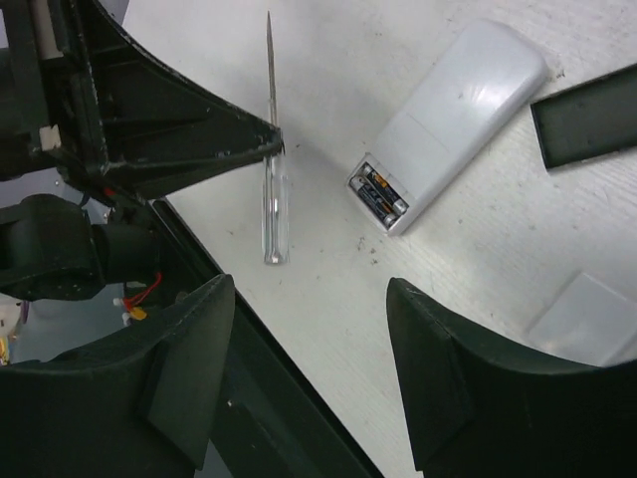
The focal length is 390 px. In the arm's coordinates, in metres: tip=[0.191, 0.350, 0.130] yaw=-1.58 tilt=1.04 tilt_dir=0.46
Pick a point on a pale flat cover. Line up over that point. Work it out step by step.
Pale flat cover: at (587, 320)
Where the gripper would land: (432, 269)
Offset right in the image ≈ 0.083 m
Offset up in the image ≈ -0.022 m
Image right, in the arm's axes = (cos(yaw), sin(yaw)) = (cos(-1.58), sin(-1.58)) = (-0.009, -1.000)
Image up, in the arm's axes = (-sin(yaw), cos(yaw)) = (1.000, -0.009)
Move = offset right × image right + offset up × image up = 0.083 × (-0.009, -1.000) + (-0.022) × (1.000, -0.009) = (-0.023, -0.083) m
New position = tip + move = (0.191, 0.350) + (-0.023, -0.083) = (0.168, 0.267) m
Length of the move = √((-0.023)² + (-0.083)²) = 0.086 m
Lined up already (within 0.02 m)? 0.086 ≥ 0.02, so no
